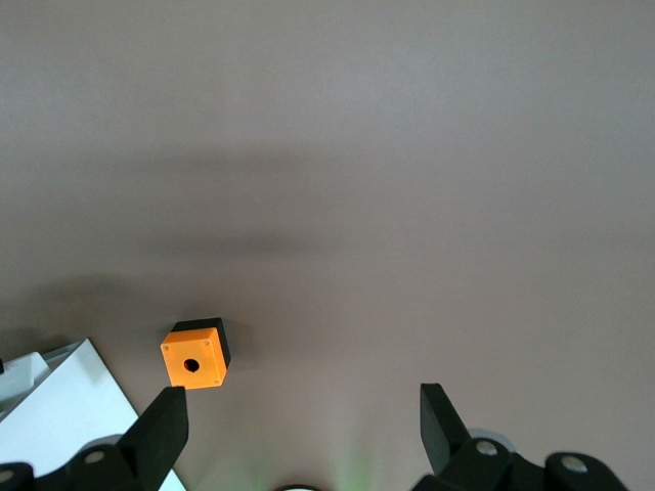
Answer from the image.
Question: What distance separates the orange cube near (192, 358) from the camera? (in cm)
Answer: 55.1

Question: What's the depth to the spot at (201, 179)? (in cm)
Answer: 53.5

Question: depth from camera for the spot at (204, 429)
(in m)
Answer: 0.669

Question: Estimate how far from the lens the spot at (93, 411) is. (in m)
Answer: 0.560

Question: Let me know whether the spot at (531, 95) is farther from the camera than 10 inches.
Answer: yes

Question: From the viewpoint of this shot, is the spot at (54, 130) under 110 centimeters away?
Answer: yes

